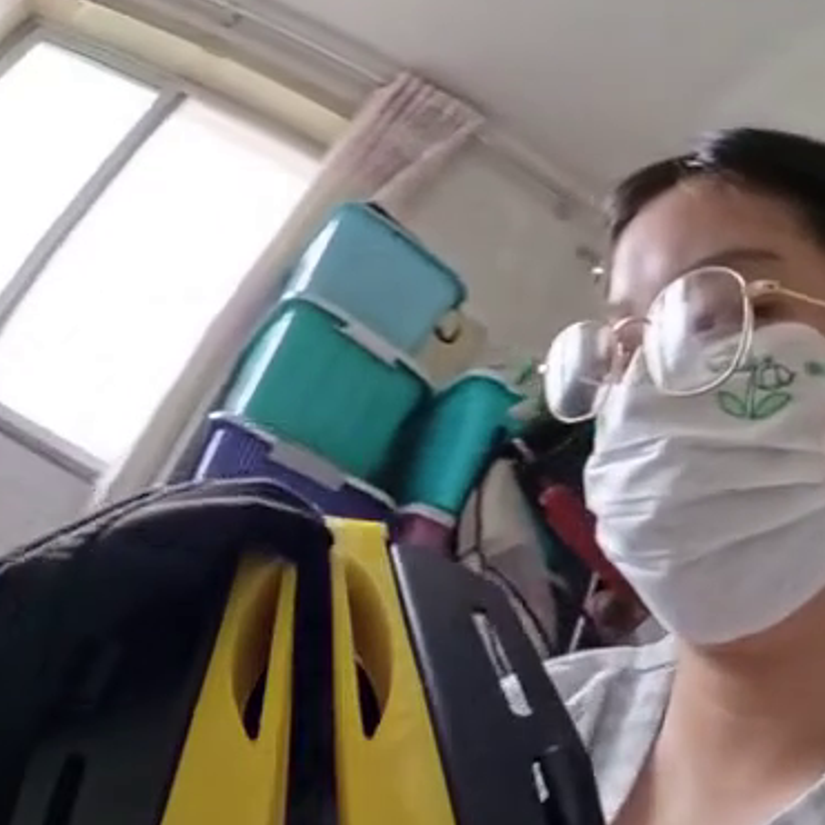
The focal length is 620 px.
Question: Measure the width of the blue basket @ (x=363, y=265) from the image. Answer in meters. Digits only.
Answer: 0.33

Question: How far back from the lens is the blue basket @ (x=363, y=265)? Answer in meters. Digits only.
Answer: 1.34

